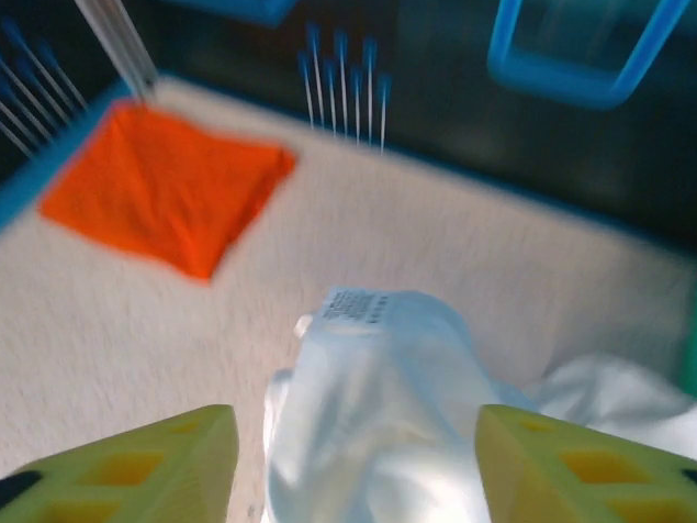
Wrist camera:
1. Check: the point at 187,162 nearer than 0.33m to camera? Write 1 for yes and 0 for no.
0
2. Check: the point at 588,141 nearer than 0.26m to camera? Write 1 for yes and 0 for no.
0
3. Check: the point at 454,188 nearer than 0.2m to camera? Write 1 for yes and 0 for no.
0
